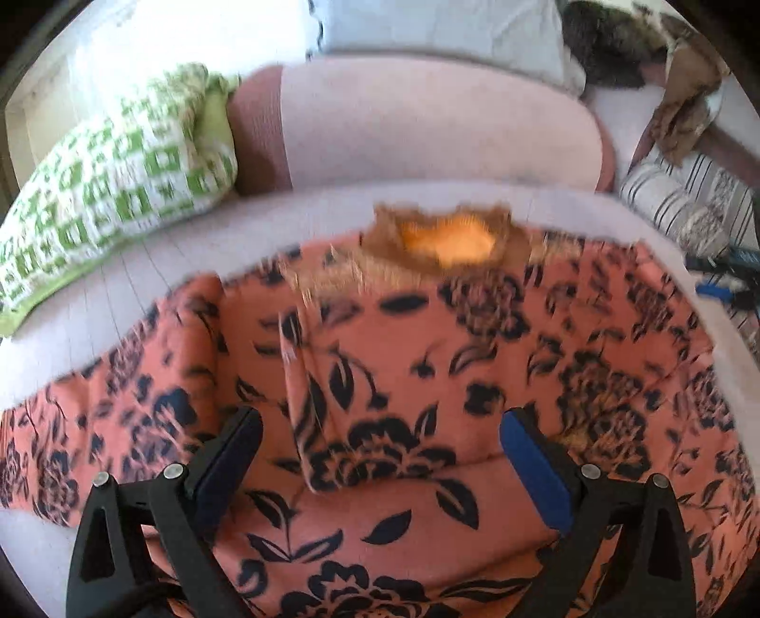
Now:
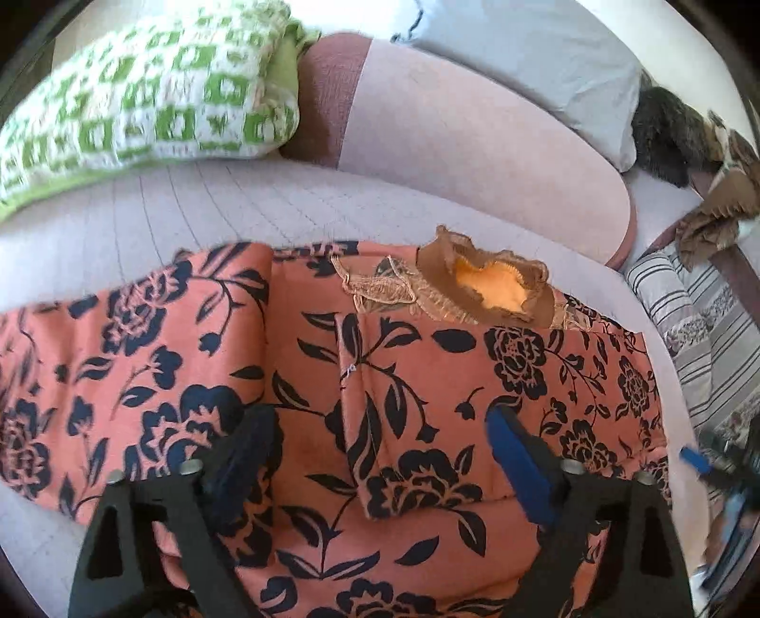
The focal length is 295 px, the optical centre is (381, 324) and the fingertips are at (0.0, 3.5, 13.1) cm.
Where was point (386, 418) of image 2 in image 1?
[332, 395]
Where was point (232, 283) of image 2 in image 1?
[183, 311]
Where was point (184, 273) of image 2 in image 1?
[154, 317]
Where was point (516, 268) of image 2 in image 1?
[476, 218]
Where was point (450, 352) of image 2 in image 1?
[398, 316]
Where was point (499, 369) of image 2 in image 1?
[463, 320]
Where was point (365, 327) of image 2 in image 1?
[304, 316]
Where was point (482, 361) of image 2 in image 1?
[439, 316]
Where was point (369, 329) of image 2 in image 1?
[308, 316]
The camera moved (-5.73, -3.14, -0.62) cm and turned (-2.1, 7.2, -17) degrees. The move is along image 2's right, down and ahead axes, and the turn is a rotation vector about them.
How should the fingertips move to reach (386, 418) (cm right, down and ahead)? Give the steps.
Match in image 1: (332, 395)
Lens distortion: small
With the camera's turn undone = (332, 395) rotated by (2.1, -7.2, 17) degrees = (276, 363)
Shift in x = 276 − 386 = -110 px
Pixels from centre = 276 − 381 = -105 px
Depth = (focal length × move right − pixels from centre × move ahead) / shift = (295 × (-5.73) − (-105) × (-0.62)) / (-110) = (-1690.35 − 65.1) / (-110) = -1755.45 / (-110) = 16.0 cm
Right of the camera ≈ 0.3 cm
Down from the camera ≈ 5.3 cm
Offset = (right, down, depth) − fingertips = (0.3, 5.3, 16.0) − (0.0, 3.5, 13.1) = (0.3, 1.8, 2.9) cm
Between the fingers? no
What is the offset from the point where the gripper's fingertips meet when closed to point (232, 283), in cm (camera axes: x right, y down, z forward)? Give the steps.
Match in image 1: (183, 311)
Lens distortion: too large to triangulate
Depth by eye ≈ 14.9 cm
Right of the camera ≈ -8.3 cm
Down from the camera ≈ -2.3 cm
Offset = (right, down, depth) − fingertips = (-8.3, -2.3, 14.9) − (0.0, 3.5, 13.1) = (-8.3, -5.8, 1.8) cm
Between the fingers? no
